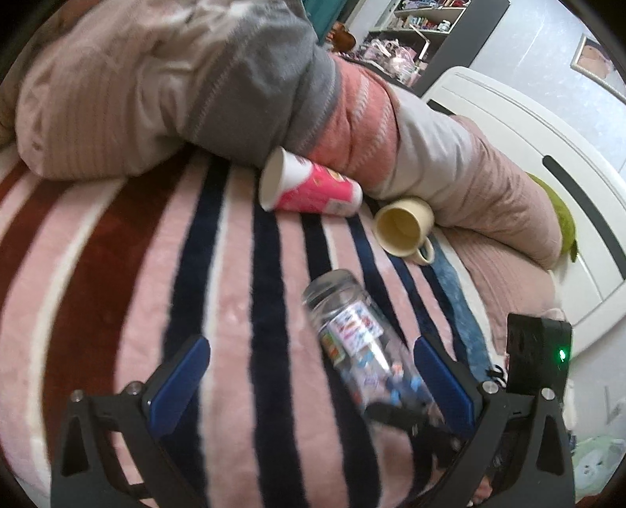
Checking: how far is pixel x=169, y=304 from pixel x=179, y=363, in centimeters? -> roughly 11.2 cm
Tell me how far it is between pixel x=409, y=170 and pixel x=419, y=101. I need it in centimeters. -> I'd say 14.1 cm.
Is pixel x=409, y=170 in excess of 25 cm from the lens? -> yep
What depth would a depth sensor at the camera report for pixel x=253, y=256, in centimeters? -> Roughly 24.1 cm.
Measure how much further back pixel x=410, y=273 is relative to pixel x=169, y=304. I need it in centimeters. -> Roughly 17.5 cm farther from the camera.
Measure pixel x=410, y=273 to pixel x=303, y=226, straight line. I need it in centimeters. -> approx 17.5 cm
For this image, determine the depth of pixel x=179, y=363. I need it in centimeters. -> It's 7.8 cm away.
